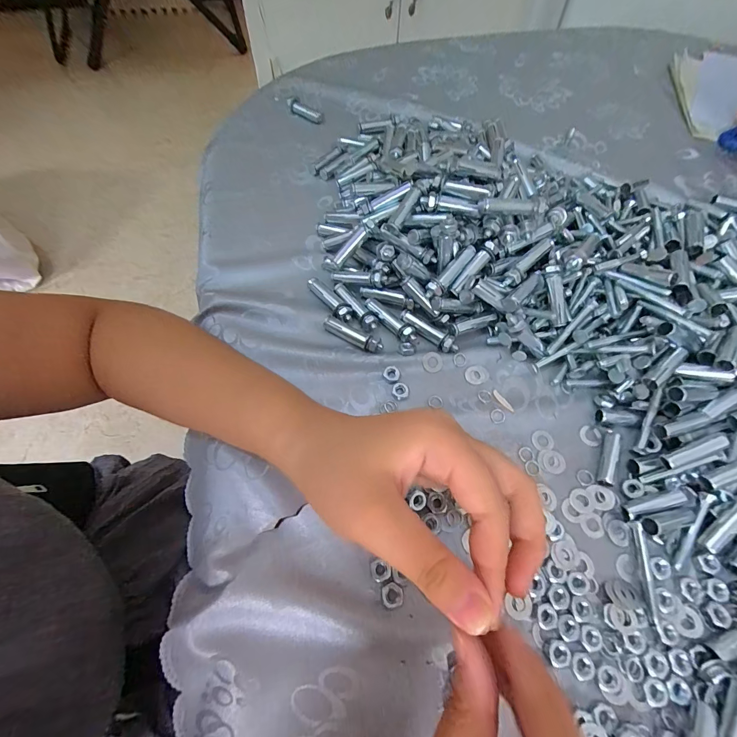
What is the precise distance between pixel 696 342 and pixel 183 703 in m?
0.420

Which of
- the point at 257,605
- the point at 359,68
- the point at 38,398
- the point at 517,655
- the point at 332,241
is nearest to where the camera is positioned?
the point at 517,655

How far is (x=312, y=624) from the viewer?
0.216m

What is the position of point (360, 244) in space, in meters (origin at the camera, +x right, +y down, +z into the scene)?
(-0.007, -0.112, 0.320)

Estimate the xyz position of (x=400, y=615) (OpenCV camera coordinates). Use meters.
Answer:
(0.020, 0.151, 0.218)

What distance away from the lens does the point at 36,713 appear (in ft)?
0.686

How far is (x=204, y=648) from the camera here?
0.211m

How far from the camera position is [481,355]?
0.988 ft

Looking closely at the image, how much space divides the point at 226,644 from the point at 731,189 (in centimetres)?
64.2

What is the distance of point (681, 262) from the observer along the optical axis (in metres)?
0.297

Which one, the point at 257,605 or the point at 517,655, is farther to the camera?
the point at 257,605

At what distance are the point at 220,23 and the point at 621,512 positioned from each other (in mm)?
2491

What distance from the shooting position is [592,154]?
432 millimetres

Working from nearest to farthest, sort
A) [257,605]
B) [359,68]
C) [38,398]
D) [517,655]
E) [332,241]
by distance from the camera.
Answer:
[517,655] < [257,605] < [38,398] < [332,241] < [359,68]

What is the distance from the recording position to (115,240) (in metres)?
1.346

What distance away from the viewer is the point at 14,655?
0.207 m

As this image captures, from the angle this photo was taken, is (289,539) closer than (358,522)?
No

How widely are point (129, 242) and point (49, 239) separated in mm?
277

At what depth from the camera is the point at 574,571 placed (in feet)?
0.742

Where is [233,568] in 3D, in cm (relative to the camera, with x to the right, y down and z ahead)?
(-8.6, 12.7, 22.6)

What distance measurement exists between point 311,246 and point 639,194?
13.73 inches

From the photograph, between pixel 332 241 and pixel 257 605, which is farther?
pixel 332 241

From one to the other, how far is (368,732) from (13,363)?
30.9 centimetres
